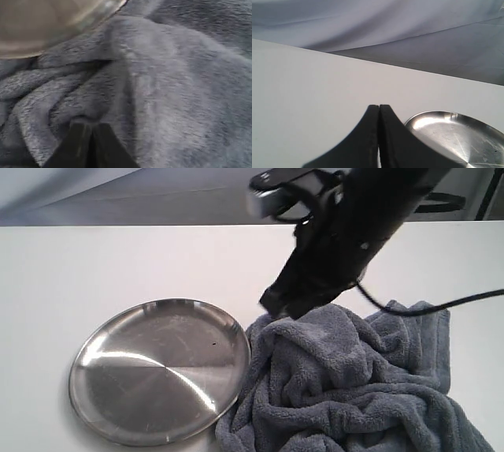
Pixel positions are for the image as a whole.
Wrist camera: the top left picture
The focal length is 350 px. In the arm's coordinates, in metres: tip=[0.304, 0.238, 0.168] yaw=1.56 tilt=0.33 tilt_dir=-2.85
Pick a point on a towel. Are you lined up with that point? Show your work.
Towel: pixel (200, 70)
Spot straight below the gripper: (102, 113)
Offset right in the picture ≈ 0.057 m
Offset up in the picture ≈ 0.030 m
Picture right, in the arm's axes = (cos(yaw), sin(yaw)) = (cos(1.56), sin(1.56)) = (0.011, 1.000)
Picture up, in the arm's axes = (-sin(yaw), cos(yaw)) = (-1.000, 0.011)
Move = offset right × picture right + offset up × picture up = 0.057 × (0.011, 1.000) + 0.030 × (-1.000, 0.011) = (-0.029, 0.057) m
New position = tip + move = (0.304, 0.238) + (-0.029, 0.057) = (0.275, 0.295) m
Distance to move = √((-0.029)² + 0.057²) = 0.064 m
Lined up (within 0.02 m)? 0.064 ≥ 0.02, so no
